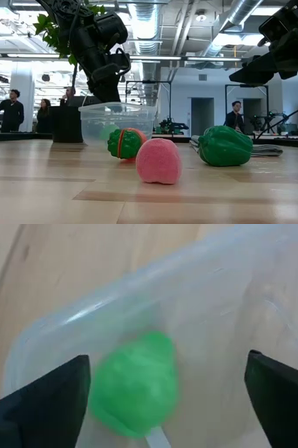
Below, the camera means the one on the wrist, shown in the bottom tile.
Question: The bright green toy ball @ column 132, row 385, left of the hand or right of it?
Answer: Left.

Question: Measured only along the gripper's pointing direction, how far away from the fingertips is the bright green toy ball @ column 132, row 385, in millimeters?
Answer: 30 mm.

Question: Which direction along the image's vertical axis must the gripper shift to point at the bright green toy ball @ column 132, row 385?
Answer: Down.

